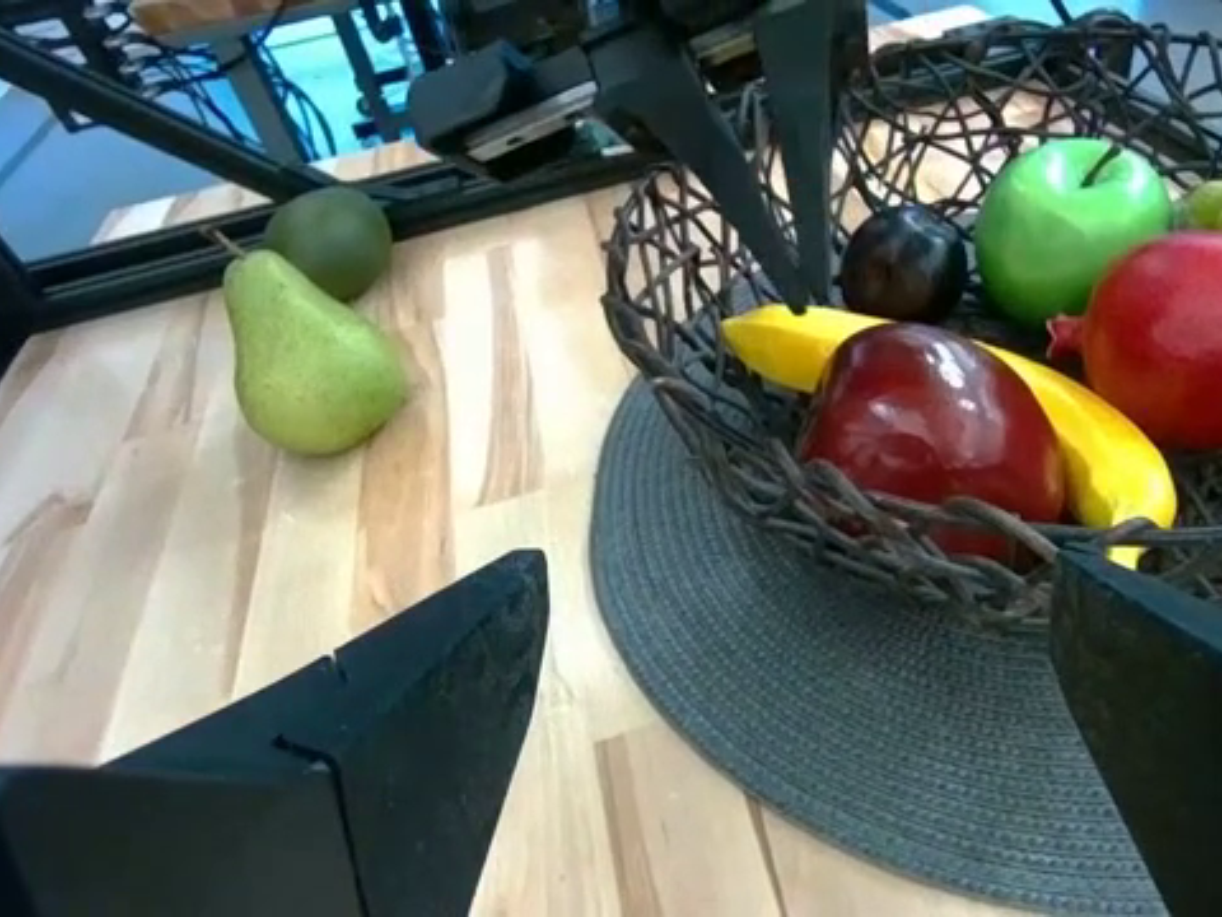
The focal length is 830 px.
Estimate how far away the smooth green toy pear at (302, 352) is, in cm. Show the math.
Physical span ≈ 6.8 cm
Edges: (250, 424), (339, 303)
Span in pixels = √((339 − 250)² + (424 − 303)²) = 150 px
Distance = focal length × physical span / span in pixels = 830 × 6.8 / 150 = 37.6 cm
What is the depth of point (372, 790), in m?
0.064
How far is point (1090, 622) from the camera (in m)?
0.095
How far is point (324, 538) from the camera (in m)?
0.365
